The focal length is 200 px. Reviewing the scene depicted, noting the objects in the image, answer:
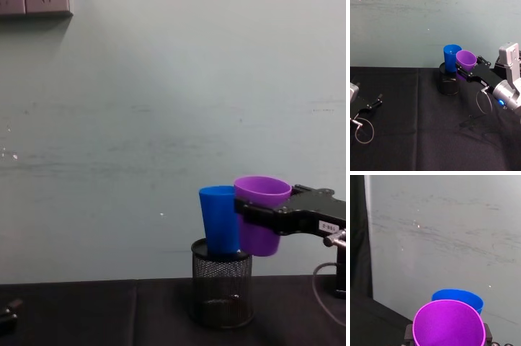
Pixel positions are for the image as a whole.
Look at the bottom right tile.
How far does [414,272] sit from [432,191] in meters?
0.331

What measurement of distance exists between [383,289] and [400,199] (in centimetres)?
45.9

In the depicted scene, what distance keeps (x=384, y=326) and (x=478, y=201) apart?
444 millimetres

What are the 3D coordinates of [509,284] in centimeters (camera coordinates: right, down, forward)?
(22.2, 7.3, 60.7)

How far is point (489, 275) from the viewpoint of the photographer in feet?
2.107

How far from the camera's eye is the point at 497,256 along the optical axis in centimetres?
61.3

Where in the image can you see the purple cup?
(448, 338)

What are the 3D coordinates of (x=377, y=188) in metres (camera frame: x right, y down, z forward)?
(-0.256, -0.320, 0.897)

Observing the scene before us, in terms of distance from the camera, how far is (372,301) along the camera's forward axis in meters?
0.564

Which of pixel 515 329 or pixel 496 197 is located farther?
pixel 515 329

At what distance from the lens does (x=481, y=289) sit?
66.8 centimetres

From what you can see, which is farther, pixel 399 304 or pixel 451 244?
pixel 399 304

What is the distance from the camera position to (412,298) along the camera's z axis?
89.3 cm

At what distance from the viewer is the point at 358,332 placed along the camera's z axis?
0.434 m

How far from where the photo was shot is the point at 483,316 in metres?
0.685

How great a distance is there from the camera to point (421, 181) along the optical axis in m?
0.741

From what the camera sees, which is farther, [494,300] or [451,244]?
[451,244]

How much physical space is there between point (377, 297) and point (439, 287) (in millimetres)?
451
